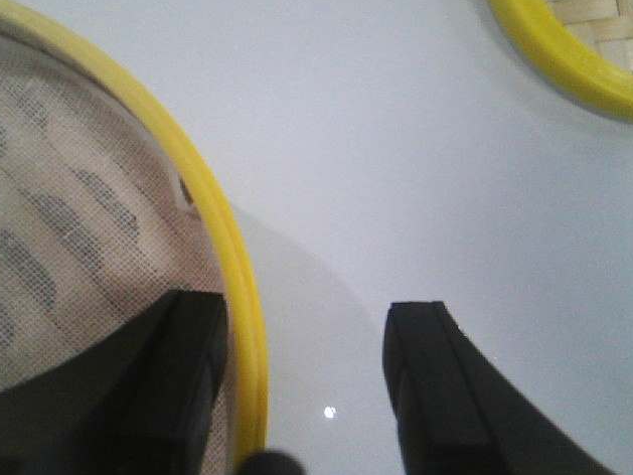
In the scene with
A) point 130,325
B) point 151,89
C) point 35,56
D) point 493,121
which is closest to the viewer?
point 130,325

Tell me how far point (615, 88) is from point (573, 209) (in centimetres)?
7.0

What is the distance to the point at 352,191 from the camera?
10.18 inches

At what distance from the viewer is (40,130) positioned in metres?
0.168

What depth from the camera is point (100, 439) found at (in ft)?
0.235

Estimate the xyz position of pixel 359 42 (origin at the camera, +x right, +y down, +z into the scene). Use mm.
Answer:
(24, -109, 272)

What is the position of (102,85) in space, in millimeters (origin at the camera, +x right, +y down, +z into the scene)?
(-65, -47, 149)

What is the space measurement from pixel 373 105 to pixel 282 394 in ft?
0.516

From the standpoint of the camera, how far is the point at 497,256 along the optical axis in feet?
0.866

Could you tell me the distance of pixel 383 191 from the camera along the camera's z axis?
0.261m

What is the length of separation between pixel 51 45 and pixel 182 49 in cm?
12.0

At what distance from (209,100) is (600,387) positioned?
25.1 centimetres

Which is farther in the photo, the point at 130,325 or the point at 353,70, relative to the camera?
the point at 353,70

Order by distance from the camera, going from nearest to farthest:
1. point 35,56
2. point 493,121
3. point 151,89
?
point 35,56, point 151,89, point 493,121

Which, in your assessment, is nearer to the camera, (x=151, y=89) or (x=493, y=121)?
(x=151, y=89)

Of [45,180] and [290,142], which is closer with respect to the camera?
[45,180]

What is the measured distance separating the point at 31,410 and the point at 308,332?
0.591 feet

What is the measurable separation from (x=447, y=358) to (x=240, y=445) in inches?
2.79

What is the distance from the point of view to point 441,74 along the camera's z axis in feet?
0.905

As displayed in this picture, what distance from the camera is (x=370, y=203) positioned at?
0.850ft

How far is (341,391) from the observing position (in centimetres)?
24.3

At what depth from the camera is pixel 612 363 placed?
0.263 metres

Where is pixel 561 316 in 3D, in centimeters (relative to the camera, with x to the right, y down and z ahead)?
(12.8, 4.1, 26.4)
